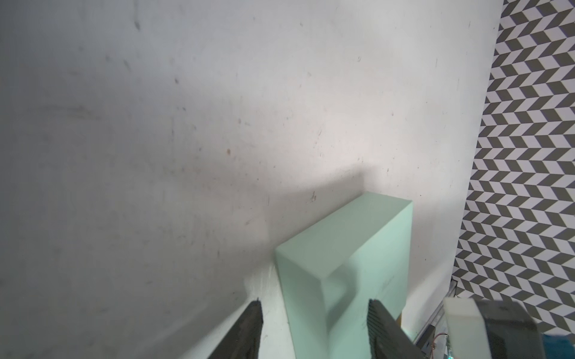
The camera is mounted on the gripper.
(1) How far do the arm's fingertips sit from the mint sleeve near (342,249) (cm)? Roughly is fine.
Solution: 3 cm
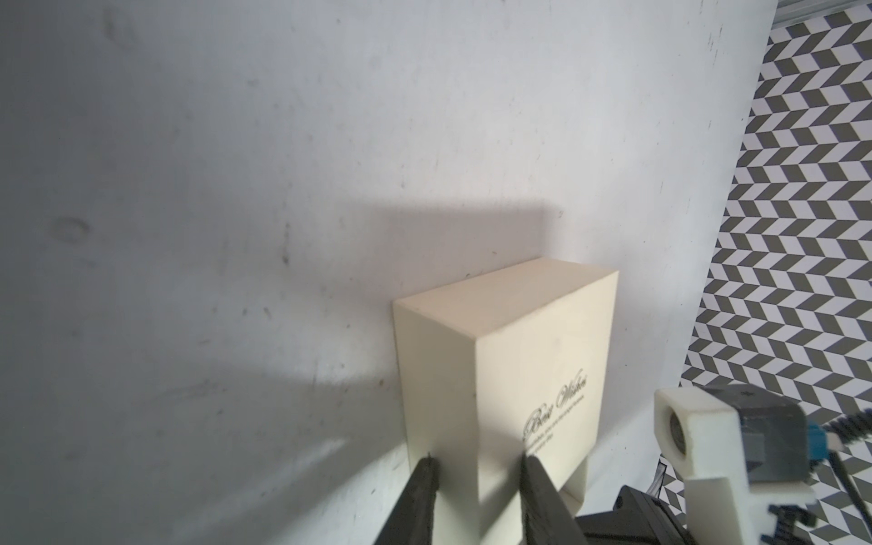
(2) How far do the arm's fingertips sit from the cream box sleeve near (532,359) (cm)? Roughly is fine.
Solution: 4 cm
